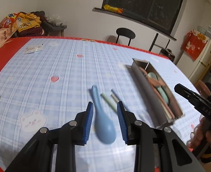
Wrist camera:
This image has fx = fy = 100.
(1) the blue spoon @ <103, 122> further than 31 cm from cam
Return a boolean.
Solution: false
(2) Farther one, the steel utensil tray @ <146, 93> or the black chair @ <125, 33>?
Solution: the black chair
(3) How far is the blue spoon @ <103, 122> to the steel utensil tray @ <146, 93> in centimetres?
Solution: 18.3 cm
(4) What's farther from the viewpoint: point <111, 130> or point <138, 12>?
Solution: point <138, 12>
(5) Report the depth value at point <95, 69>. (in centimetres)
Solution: 33.2 cm
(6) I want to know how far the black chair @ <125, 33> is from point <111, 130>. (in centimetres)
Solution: 115.4 cm
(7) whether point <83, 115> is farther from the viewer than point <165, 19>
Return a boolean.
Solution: false
